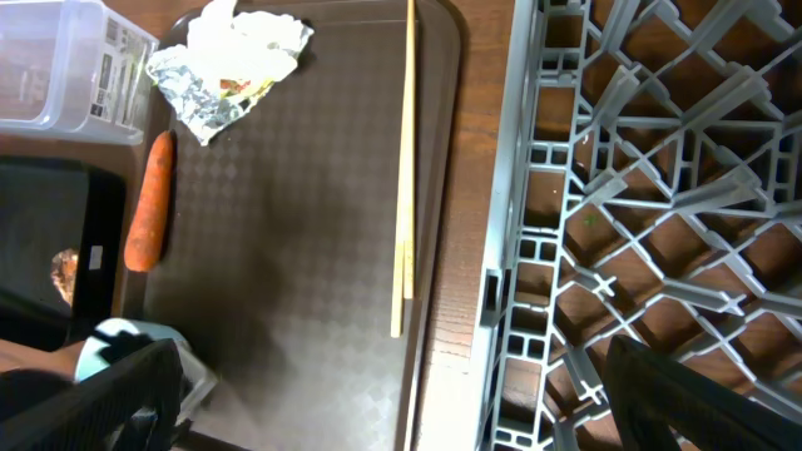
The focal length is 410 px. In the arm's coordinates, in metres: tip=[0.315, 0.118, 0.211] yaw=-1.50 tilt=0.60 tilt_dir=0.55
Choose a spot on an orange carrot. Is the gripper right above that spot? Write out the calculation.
Orange carrot: at (145, 236)
Where the gripper would land: (486, 297)
Gap right in the image ~ -0.303 m
Gap up in the image ~ 0.049 m
Image right, in the arm's axes = (cos(yaw), sin(yaw)) = (cos(-1.50), sin(-1.50)) = (0.071, -0.997)
Image up, in the arm's axes = (-sin(yaw), cos(yaw)) = (0.997, 0.071)
Move = gap right * image right + gap up * image up = -0.303 * (0.071, -0.997) + 0.049 * (0.997, 0.071) = (0.027, 0.306) m
Target = tip + move = (0.315, 0.118) + (0.027, 0.306) = (0.342, 0.424) m
Distance to move = sqrt(0.027**2 + 0.306**2) = 0.307 m
Lined up (within 0.02 m)? 0.307 >= 0.02, so no
